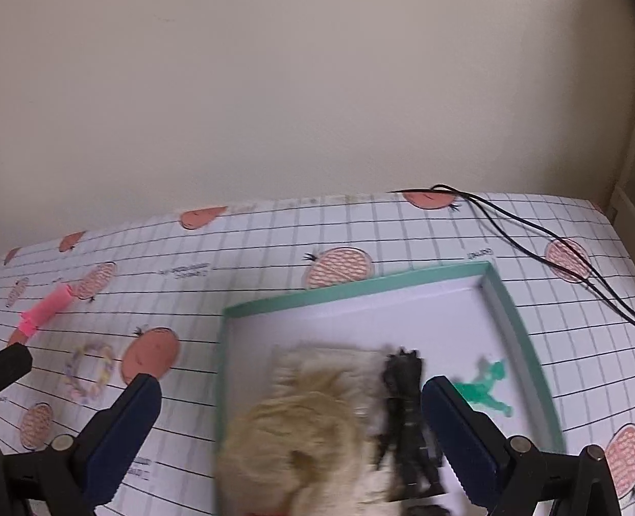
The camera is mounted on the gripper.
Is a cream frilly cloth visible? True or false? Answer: True
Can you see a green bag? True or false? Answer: False
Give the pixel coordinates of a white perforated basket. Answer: Not in view
